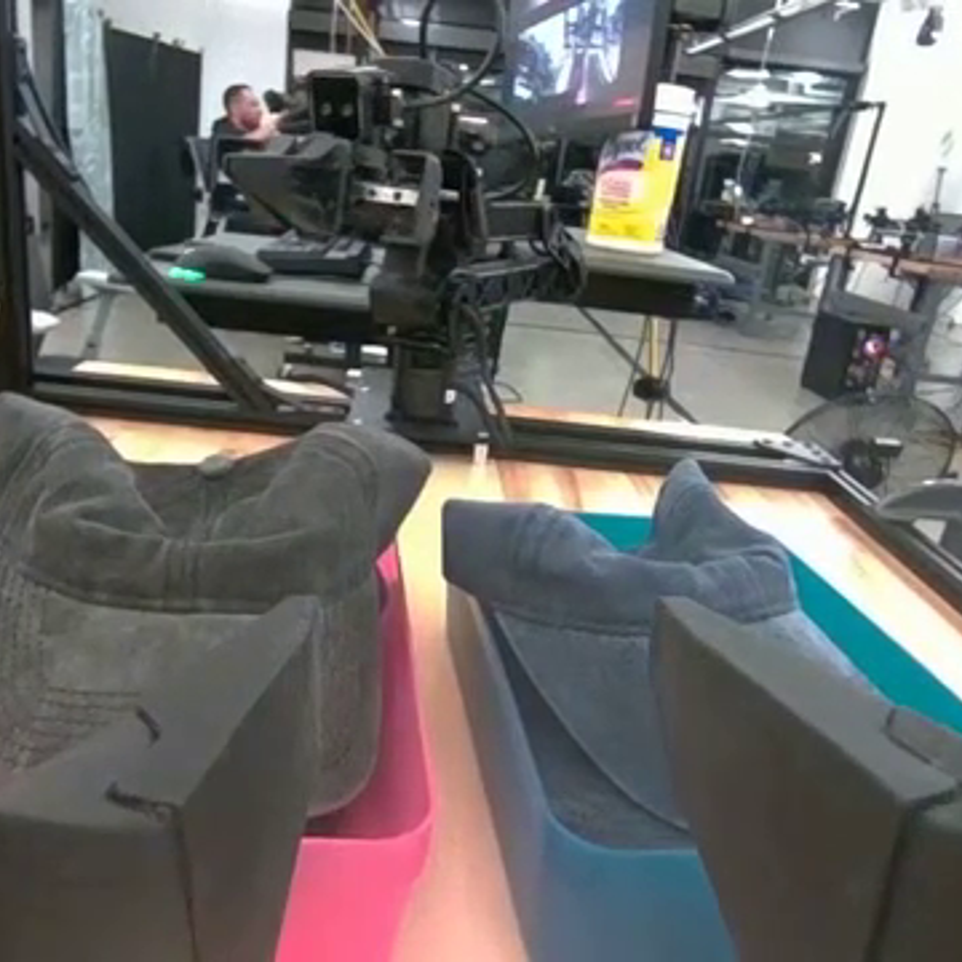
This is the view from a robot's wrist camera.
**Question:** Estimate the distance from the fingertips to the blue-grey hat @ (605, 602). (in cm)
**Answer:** 23.2

